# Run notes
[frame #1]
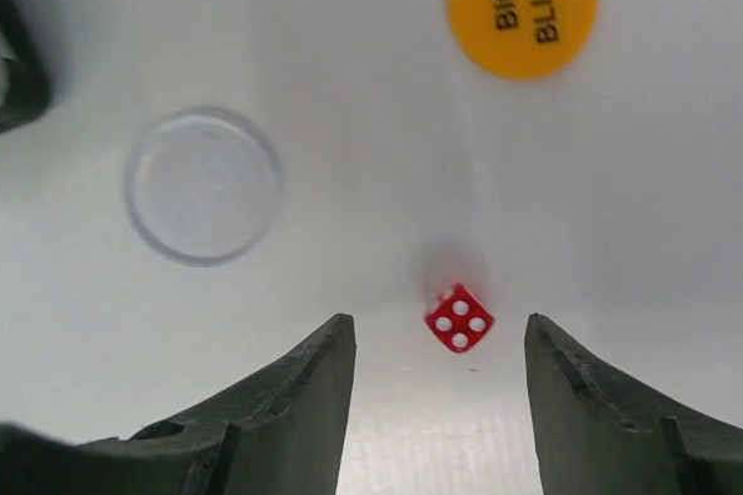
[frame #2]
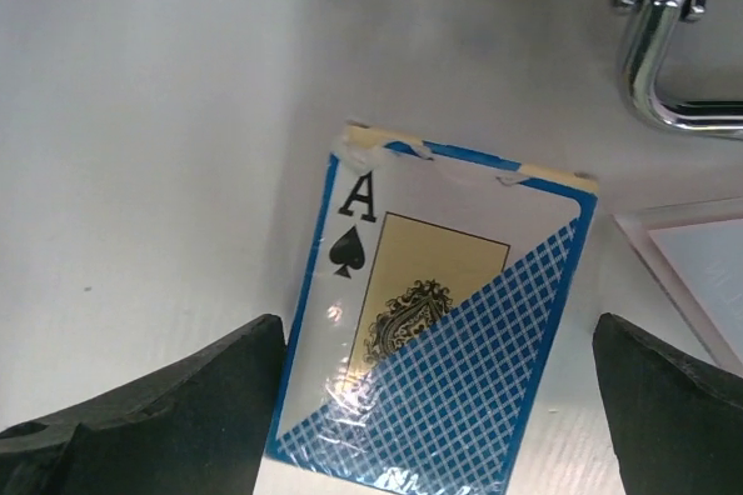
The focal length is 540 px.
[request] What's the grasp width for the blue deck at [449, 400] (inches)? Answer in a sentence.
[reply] I'd estimate 2.8 inches.
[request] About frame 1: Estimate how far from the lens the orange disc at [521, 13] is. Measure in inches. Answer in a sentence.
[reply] Its depth is about 6.9 inches.
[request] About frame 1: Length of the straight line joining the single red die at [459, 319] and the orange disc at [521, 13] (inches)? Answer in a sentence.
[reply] That's roughly 4.0 inches.
